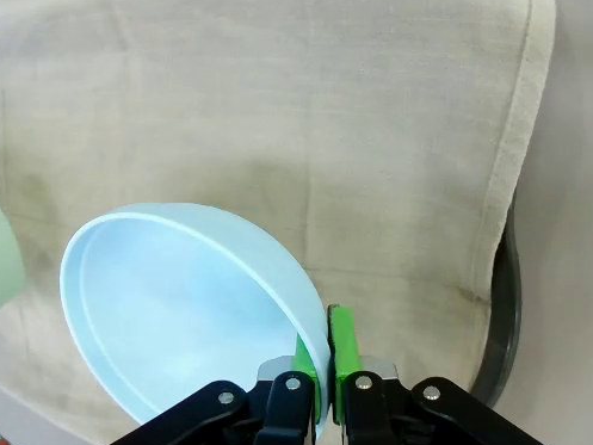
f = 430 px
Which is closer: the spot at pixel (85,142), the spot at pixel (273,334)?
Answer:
spot at pixel (273,334)
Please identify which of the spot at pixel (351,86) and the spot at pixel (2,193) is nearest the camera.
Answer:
spot at pixel (351,86)
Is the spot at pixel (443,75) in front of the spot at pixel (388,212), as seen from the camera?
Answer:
Yes.
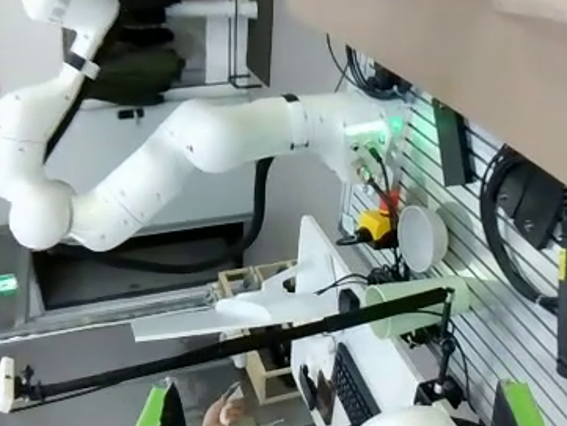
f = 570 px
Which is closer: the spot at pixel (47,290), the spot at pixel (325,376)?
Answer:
spot at pixel (325,376)
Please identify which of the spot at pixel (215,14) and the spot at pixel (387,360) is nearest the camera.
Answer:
spot at pixel (387,360)
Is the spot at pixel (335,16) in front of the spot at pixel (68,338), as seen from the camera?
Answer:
Yes.
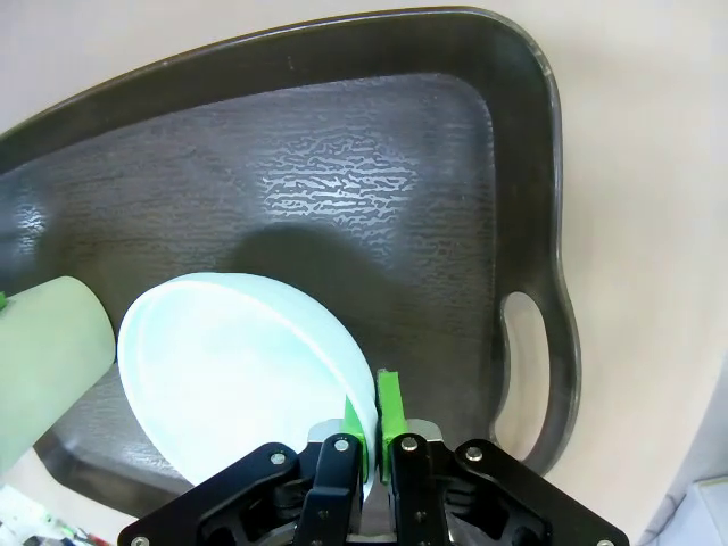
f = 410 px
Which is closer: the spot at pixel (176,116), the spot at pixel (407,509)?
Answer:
spot at pixel (407,509)
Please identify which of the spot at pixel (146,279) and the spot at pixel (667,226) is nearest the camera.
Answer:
spot at pixel (667,226)
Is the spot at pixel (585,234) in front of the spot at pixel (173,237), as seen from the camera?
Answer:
Yes.
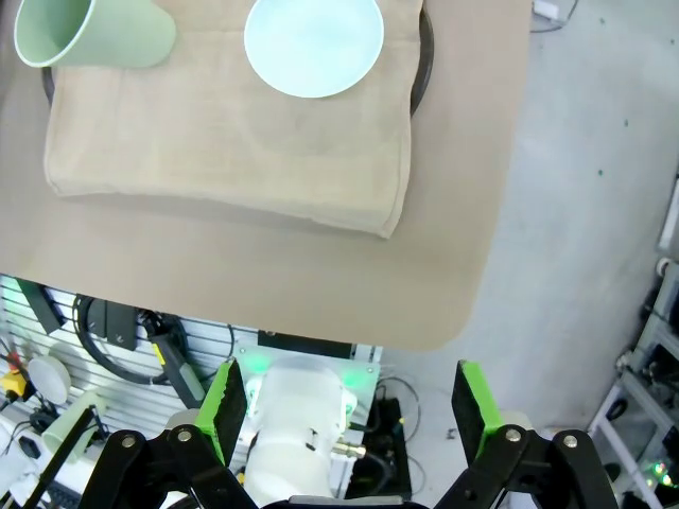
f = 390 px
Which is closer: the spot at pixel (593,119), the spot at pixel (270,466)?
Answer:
spot at pixel (270,466)
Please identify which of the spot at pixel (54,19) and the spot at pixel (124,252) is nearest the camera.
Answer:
spot at pixel (54,19)
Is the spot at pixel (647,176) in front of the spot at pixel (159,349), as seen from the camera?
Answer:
No.
